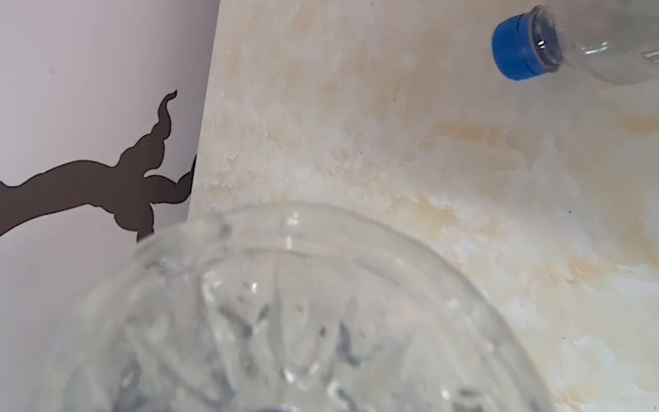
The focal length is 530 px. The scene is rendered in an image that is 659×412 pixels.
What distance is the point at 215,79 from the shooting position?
58.7cm

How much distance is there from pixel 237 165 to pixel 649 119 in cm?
38.0

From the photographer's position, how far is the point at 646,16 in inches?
8.24

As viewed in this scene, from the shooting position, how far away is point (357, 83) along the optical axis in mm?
405

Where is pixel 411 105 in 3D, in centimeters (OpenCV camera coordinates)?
(5.5, -6.6, 36.3)

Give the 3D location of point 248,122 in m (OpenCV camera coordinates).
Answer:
(-0.085, -0.081, 0.527)

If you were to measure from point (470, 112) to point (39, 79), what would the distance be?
471 millimetres

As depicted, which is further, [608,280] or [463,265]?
[463,265]

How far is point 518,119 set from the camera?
0.302 metres

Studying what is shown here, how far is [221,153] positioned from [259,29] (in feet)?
0.440

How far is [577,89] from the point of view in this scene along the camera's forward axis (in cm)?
27.8

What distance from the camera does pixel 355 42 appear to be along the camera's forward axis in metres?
0.407

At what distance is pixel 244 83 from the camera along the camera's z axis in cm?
53.6

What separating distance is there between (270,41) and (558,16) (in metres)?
0.307

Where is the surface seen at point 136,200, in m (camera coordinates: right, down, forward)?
(-0.246, -0.009, 0.657)

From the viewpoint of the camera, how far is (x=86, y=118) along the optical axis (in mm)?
593

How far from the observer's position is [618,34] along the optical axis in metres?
0.218

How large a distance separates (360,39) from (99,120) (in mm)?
360

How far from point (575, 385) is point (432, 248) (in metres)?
0.102
